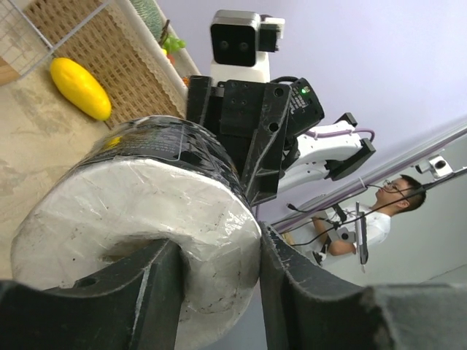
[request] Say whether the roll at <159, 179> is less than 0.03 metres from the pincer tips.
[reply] no
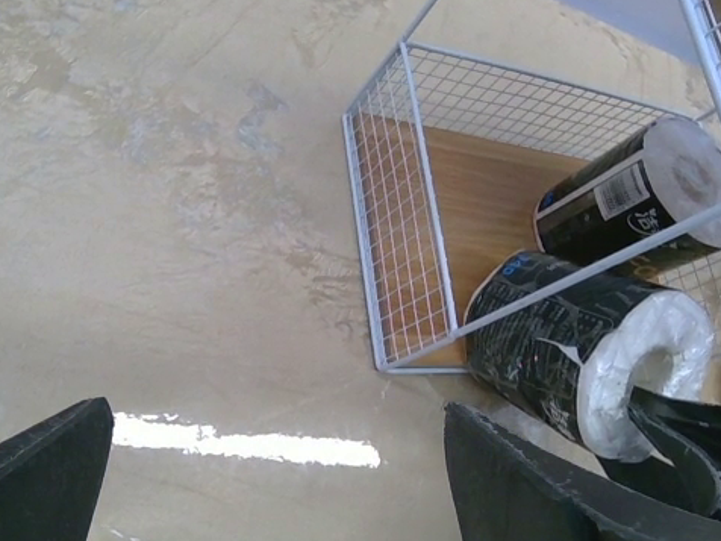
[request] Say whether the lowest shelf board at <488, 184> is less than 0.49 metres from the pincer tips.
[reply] yes
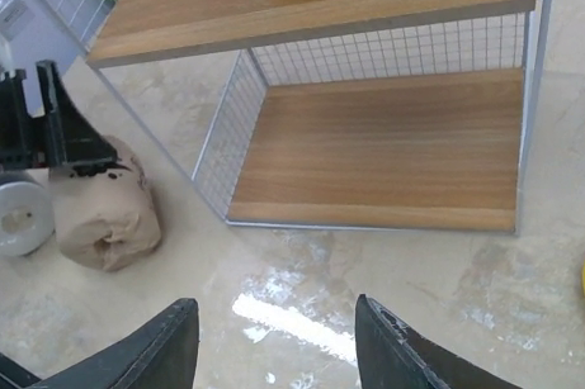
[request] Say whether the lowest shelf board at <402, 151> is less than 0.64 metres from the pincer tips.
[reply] yes
